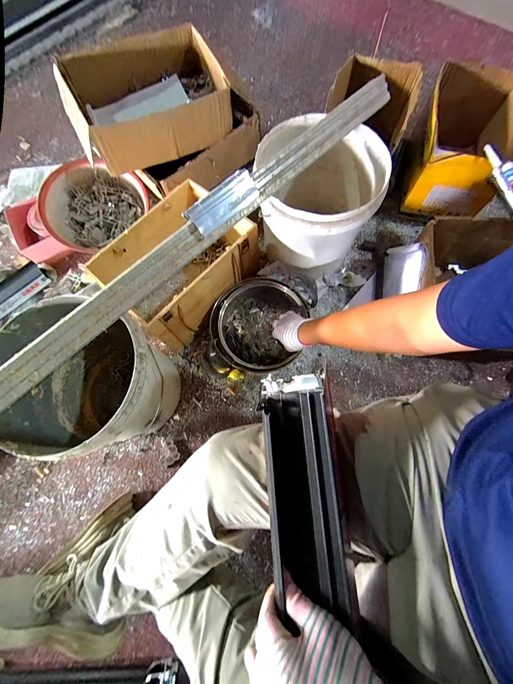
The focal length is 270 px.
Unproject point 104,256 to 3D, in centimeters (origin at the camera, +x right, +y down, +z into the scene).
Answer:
(-38.4, -21.6, 68.1)

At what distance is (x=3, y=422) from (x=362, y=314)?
2.193 feet

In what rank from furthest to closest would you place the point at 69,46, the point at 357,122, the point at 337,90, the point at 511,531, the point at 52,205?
the point at 69,46, the point at 337,90, the point at 52,205, the point at 357,122, the point at 511,531

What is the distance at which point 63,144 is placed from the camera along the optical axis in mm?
1119

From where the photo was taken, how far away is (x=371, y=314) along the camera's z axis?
1.433ft

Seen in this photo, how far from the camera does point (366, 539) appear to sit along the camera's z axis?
352 mm

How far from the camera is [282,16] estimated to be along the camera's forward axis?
135.5cm

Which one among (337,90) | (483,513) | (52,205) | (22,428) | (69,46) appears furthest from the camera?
(69,46)

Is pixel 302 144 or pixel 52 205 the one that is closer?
pixel 302 144

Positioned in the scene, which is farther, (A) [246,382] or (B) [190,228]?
(A) [246,382]

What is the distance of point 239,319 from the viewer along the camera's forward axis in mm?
791

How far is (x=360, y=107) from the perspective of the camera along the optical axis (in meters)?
0.606

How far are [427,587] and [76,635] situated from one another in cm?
63.5

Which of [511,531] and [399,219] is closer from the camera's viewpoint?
[511,531]

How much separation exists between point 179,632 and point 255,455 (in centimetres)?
35.3

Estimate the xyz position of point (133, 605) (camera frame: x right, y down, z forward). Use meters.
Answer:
(-0.219, 0.467, 0.479)

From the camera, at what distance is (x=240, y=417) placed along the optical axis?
75.1cm

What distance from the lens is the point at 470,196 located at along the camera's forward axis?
787 millimetres

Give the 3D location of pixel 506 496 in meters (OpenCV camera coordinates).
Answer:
(0.220, 0.137, 0.238)

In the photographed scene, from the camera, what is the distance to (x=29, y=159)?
1129 mm

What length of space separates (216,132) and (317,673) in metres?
1.048

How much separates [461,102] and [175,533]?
1364 mm

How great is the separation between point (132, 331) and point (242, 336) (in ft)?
1.085
